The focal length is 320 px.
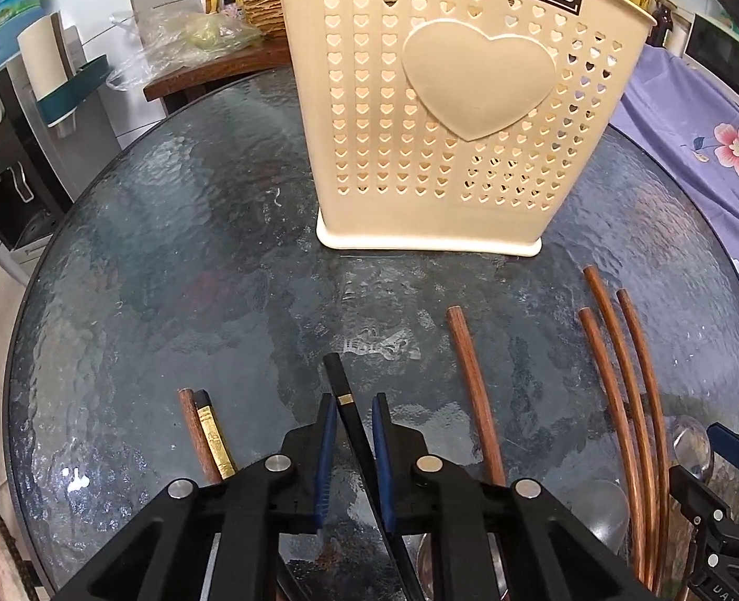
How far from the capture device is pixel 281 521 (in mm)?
59

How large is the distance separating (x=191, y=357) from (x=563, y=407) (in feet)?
0.60

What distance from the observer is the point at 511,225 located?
159 millimetres

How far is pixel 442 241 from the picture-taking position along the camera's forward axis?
17.0cm

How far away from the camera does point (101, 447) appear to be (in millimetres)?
109

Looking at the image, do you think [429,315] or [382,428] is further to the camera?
[429,315]

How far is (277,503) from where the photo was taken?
0.06m

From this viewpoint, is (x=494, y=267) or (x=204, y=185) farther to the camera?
(x=204, y=185)

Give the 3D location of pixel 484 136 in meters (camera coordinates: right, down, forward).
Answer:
(0.047, -0.067, 0.113)

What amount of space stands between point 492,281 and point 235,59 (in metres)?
0.63

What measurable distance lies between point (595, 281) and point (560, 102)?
0.11 m

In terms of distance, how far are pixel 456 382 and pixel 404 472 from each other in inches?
2.76

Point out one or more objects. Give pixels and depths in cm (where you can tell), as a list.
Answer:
- black chopstick (343, 395)
- cream utensil holder (455, 109): 10.2 cm
- round glass table (173, 260)

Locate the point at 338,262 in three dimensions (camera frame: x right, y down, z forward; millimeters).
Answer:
(-16, -21, 171)

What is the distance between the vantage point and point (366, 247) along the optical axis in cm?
17.2

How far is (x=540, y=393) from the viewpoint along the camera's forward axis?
5.24 inches

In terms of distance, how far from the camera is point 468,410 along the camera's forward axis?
13.0 centimetres

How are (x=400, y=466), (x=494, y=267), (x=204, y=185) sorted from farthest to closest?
(x=204, y=185) → (x=494, y=267) → (x=400, y=466)
